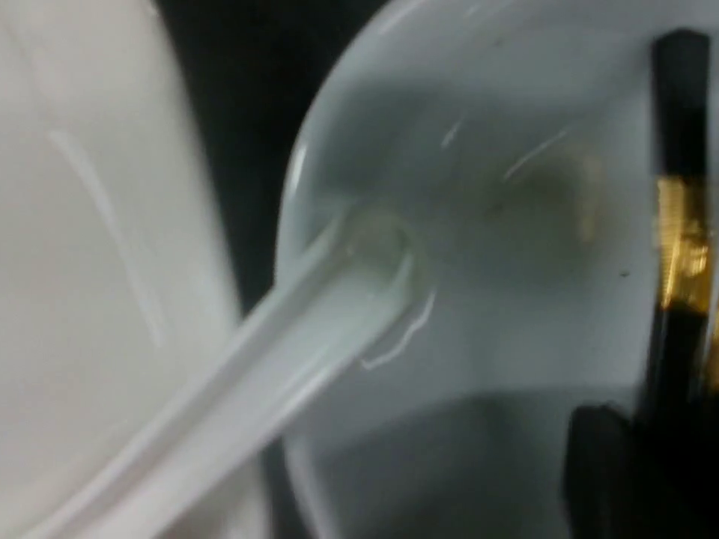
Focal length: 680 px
- Check whether the distance from the camera to the spot at pixel x=10, y=93 exceeds 200 mm. True or false?
- false
- Let me know the depth of the dish located at x=511, y=150.
- Estimated at 117 mm.
- Which of the two, the spot at pixel x=666, y=34 or the spot at pixel x=86, y=432, is further from the camera?
- The spot at pixel x=86, y=432 is deeper.
- Report the depth value at the spot at pixel x=274, y=62.
- The camera is 107 mm from the spot at pixel x=274, y=62.
- How much distance separates the camera from the spot at pixel x=713, y=31?
- That's 104 mm.
- Using depth, how far is the dish located at x=511, y=150 from the spot at pixel x=549, y=329?
- Somewhere around 34 mm.
